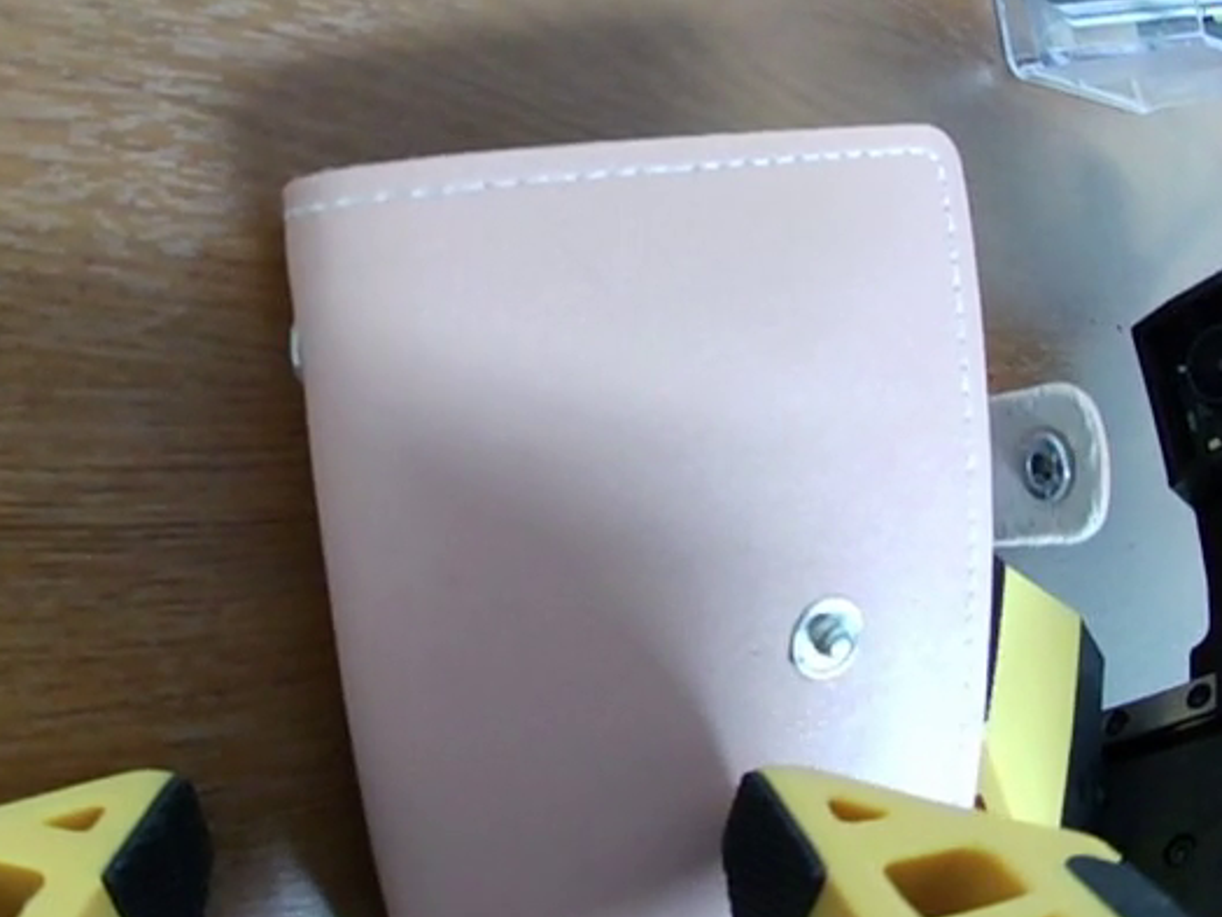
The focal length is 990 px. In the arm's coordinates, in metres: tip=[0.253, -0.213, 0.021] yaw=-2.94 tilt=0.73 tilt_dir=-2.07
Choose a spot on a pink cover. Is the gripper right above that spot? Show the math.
Pink cover: pixel (647, 395)
Where the gripper would land: (506, 802)
Offset right in the image ≈ 0.009 m
Offset up in the image ≈ 0.041 m
Image right, in the arm's axes = (cos(yaw), sin(yaw)) = (cos(-2.94), sin(-2.94)) = (-0.980, -0.200)
Image up, in the arm's axes = (-sin(yaw), cos(yaw)) = (0.200, -0.980)
Move = offset right × image right + offset up × image up = 0.009 × (-0.980, -0.200) + 0.041 × (0.200, -0.980) = (-0.001, -0.042) m
New position = tip + move = (0.253, -0.213) + (-0.001, -0.042) = (0.252, -0.255) m
Length of the move = √((-0.001)² + (-0.042)²) = 0.042 m
Lined up (within 0.02 m)? 0.042 ≥ 0.02, so no
